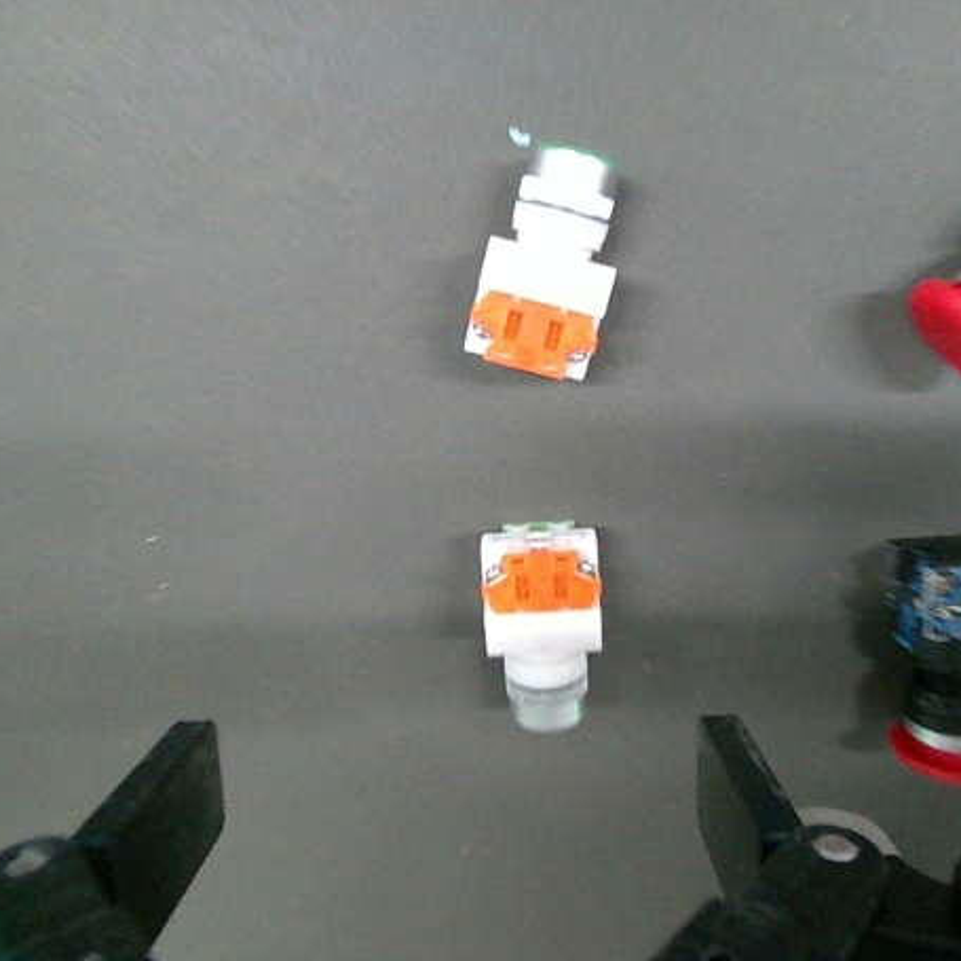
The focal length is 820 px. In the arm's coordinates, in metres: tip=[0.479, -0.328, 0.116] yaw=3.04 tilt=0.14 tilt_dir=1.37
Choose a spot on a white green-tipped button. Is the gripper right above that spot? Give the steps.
White green-tipped button: pixel (545, 624)
Going straight down, the gripper lands at: (484, 596)
Error right in the image ≈ 0.019 m
Error up in the image ≈ -0.009 m
Image right, in the arm's axes = (cos(yaw), sin(yaw)) = (cos(3.04), sin(3.04)) = (-0.995, 0.101)
Image up, in the arm's axes = (-sin(yaw), cos(yaw)) = (-0.101, -0.995)
Move = error right × image right + error up × image up = 0.019 × (-0.995, 0.101) + (-0.009) × (-0.101, -0.995) = (-0.018, 0.011) m
Target = tip + move = (0.479, -0.328) + (-0.018, 0.011) = (0.461, -0.317) m
Length of the move = √((-0.018)² + 0.011²) = 0.021 m
Lined up (within 0.02 m)? 0.021 ≥ 0.02, so no
